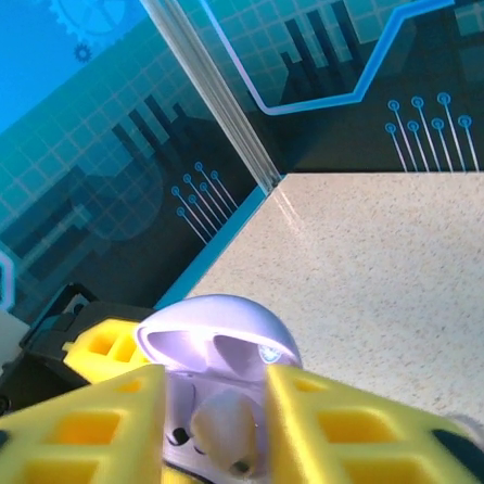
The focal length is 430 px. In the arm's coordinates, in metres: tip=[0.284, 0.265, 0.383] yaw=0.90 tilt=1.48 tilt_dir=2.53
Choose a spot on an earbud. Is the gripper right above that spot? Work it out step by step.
Earbud: at (219, 431)
Going straight down, the gripper lands at: (239, 410)
Offset right in the picture ≈ -0.005 m
Offset up in the picture ≈ -0.004 m
Picture right, in the arm's axes = (cos(yaw), sin(yaw)) = (cos(0.90), sin(0.90)) = (0.622, 0.783)
Picture up, in the arm's axes = (-sin(yaw), cos(yaw)) = (-0.783, 0.622)
Move = offset right * picture right + offset up * picture up = -0.005 * (0.622, 0.783) + (-0.004) * (-0.783, 0.622) = (0.000, -0.006) m
Target = tip + move = (0.284, 0.265) + (0.000, -0.006) = (0.284, 0.259) m
Length of the move = sqrt(0.000^2 + (-0.006)^2) = 0.006 m
Lined up (within 0.02 m)? 0.006 < 0.02, so yes
